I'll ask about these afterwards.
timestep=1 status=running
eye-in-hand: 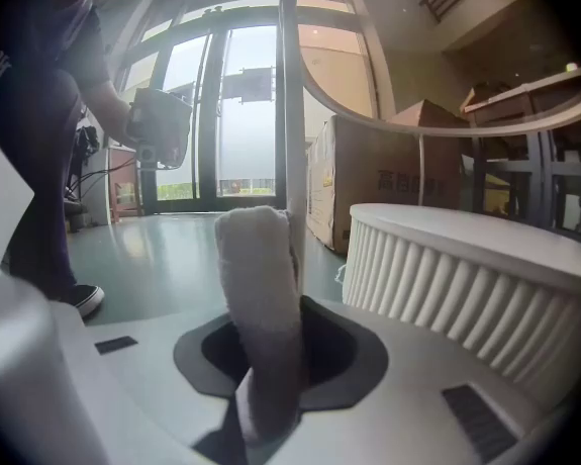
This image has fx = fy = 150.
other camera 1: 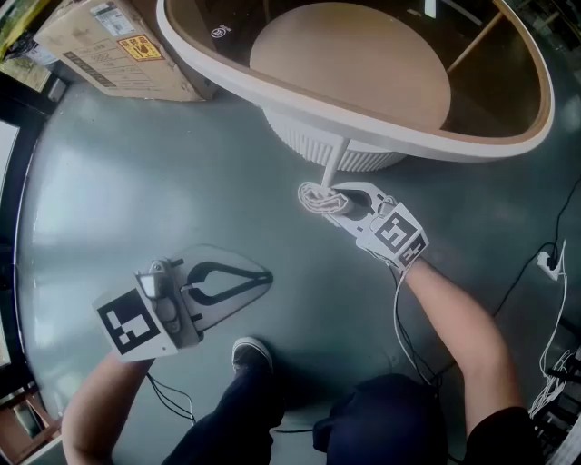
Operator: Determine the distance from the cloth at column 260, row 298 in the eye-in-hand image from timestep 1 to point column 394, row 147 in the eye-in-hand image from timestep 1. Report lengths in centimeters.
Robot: 64.2
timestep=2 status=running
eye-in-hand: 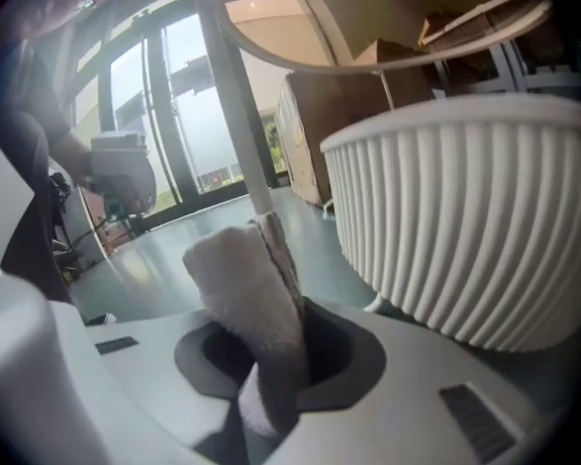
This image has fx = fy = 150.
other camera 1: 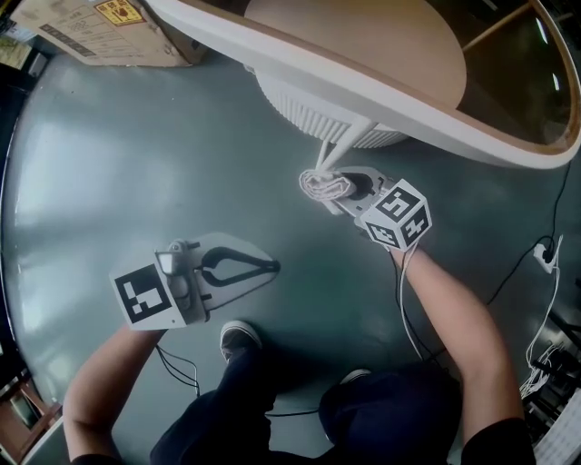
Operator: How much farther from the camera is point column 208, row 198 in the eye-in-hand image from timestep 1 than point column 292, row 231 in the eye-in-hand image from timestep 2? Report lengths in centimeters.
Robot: 95.8
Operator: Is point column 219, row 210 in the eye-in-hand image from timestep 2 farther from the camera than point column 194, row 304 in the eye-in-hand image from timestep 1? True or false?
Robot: true
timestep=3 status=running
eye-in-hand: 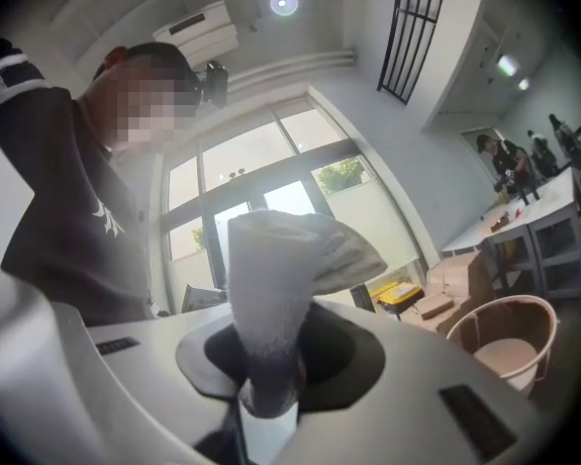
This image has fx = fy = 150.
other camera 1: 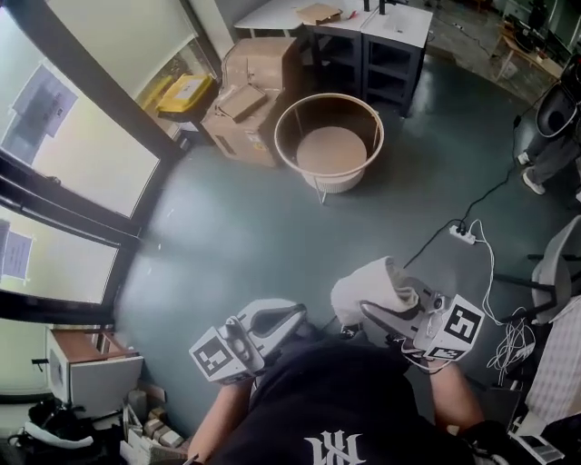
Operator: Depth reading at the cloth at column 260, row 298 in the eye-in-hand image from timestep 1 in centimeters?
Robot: 7.2
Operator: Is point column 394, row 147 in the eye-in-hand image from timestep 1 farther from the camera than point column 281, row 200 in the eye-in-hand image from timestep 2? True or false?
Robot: false
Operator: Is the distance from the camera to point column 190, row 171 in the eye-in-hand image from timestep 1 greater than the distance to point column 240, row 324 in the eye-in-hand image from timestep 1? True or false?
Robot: true
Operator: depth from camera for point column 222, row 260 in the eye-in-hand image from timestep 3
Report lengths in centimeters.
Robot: 198.9
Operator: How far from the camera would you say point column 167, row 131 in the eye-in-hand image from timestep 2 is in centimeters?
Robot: 101.4
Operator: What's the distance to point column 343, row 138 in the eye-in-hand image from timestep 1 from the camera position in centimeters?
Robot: 43.5
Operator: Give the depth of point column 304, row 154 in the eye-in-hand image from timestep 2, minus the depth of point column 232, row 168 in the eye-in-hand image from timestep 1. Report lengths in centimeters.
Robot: -89.0
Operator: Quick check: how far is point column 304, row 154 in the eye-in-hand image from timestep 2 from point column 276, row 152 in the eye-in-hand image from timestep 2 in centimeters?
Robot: 98.7
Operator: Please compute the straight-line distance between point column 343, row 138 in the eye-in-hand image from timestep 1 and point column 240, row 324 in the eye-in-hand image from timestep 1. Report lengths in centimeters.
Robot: 55.0
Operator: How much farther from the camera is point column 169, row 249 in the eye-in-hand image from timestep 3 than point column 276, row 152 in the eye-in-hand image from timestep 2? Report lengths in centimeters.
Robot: 82.8
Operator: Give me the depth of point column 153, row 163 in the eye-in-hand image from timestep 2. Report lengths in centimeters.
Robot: 111.3
